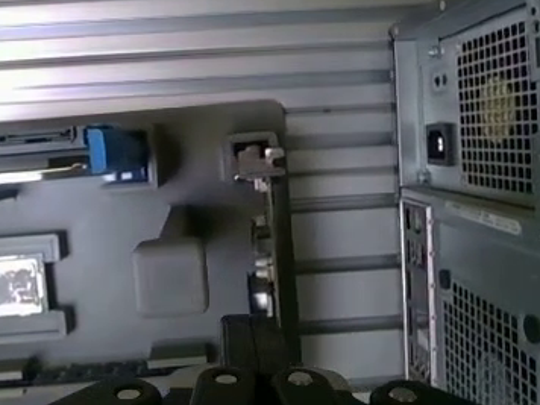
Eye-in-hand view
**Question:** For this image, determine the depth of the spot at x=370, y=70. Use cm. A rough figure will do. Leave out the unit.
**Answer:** 38

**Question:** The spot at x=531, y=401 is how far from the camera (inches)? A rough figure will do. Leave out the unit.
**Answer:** 10

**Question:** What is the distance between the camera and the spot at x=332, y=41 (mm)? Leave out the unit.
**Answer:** 374

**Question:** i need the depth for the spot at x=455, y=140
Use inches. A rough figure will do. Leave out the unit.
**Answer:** 13

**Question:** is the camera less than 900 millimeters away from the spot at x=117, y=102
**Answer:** Yes

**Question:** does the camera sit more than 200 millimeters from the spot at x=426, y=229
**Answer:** Yes

